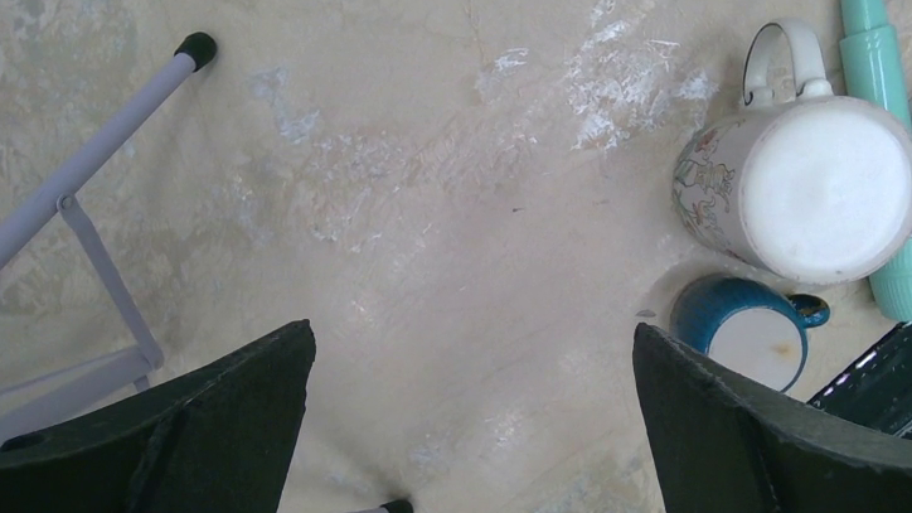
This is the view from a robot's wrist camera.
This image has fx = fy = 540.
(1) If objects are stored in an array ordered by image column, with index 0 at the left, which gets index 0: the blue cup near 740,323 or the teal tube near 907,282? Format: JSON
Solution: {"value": "the blue cup"}
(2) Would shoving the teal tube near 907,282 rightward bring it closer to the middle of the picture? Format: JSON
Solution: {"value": "no"}
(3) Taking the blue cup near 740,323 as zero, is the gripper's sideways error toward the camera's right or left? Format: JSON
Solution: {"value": "left"}
